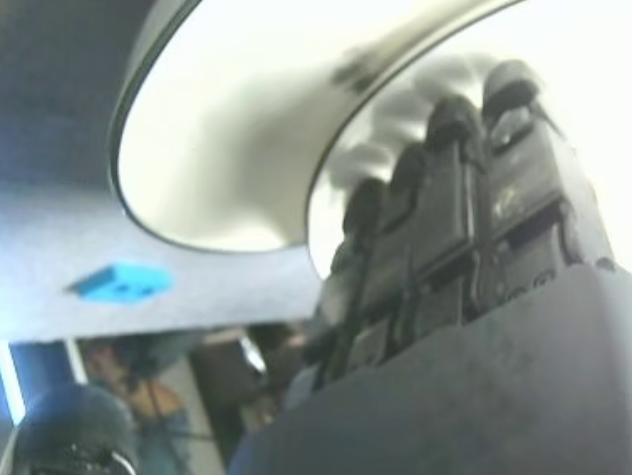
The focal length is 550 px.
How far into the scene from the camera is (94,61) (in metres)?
0.132

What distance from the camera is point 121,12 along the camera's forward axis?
0.400ft

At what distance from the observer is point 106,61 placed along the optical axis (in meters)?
0.134

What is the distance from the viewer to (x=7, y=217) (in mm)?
185

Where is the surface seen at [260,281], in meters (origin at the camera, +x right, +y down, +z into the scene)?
(-0.040, 0.031, 0.395)

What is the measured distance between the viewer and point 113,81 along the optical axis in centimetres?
14.1

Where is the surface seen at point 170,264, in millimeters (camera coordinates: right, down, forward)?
(-75, 14, 288)

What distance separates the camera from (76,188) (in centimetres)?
18.4

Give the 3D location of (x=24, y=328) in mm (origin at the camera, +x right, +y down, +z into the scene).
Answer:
(-155, 49, 298)

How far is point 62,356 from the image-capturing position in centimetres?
58.9

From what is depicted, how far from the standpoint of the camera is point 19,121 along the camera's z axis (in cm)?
14.3

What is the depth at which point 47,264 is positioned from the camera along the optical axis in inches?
9.19

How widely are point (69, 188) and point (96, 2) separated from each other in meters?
0.081
